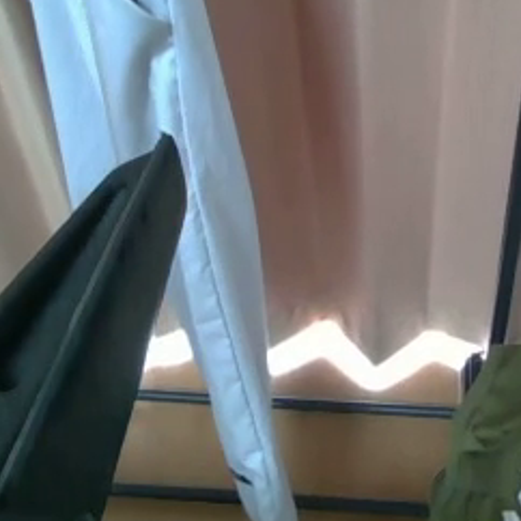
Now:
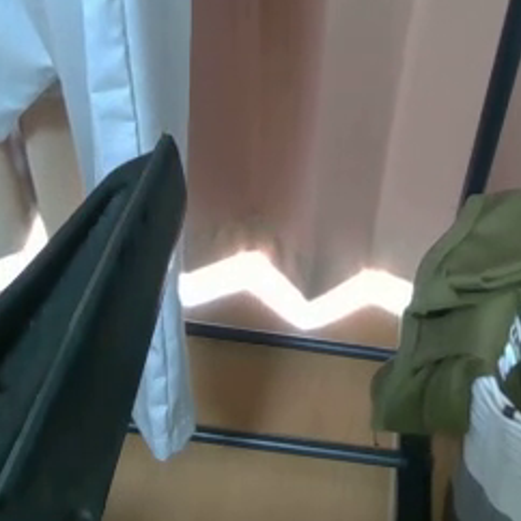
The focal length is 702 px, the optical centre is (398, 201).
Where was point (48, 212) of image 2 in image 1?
hidden
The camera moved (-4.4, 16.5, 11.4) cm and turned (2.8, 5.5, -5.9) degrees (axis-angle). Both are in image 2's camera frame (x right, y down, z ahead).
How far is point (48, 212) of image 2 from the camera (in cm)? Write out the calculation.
Same point in image 1: hidden, so can't triangulate
Depth by eye ≈ 95.1 cm
